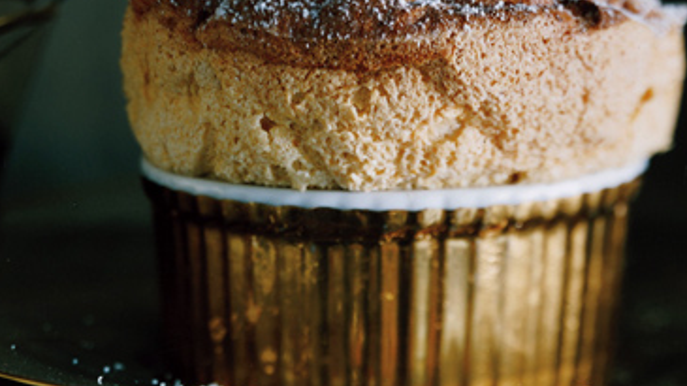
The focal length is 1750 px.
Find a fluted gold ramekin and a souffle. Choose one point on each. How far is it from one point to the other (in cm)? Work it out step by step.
Fluted gold ramekin: at (396, 292), depth: about 30.9 cm
Souffle: at (388, 136), depth: about 29.9 cm
Difference across the image: about 2.8 cm
Depth difference = 30.9 - 29.9 = 1.0 cm
Total distance = sqrt(difference across the image^2 + depth difference^2) = sqrt(2.8^2 + 1.0^2) = 3.0 cm
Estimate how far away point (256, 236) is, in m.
0.311
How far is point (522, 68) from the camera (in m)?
0.300
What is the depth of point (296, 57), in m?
0.296
